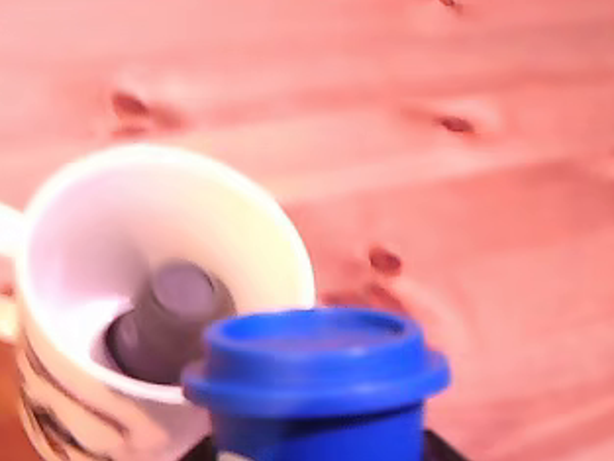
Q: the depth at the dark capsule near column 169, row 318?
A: 270 millimetres
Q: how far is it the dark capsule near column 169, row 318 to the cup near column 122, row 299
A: 44 millimetres
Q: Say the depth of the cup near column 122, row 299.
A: 308 millimetres
